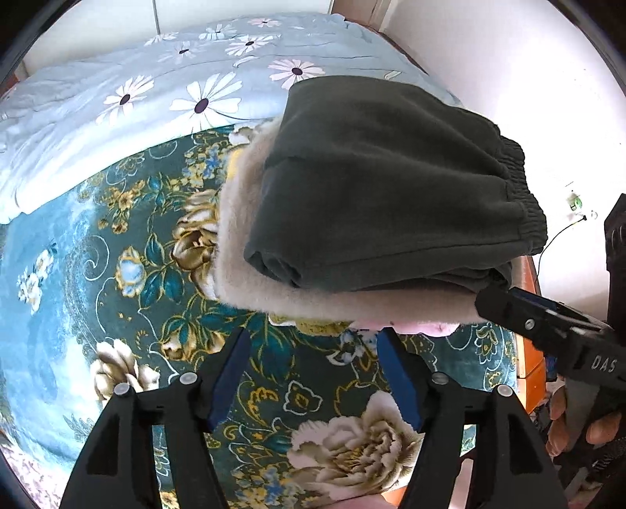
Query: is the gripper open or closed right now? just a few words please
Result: it's open
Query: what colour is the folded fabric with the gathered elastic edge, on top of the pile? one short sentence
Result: it's a dark grey.
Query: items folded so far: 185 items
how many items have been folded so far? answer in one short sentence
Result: 185 items have been folded so far.
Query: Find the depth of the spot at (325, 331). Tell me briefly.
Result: Around 32 centimetres.
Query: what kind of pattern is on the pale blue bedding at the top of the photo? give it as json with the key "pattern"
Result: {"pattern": "daisy-like flowers"}
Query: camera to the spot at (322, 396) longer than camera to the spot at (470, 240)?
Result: yep
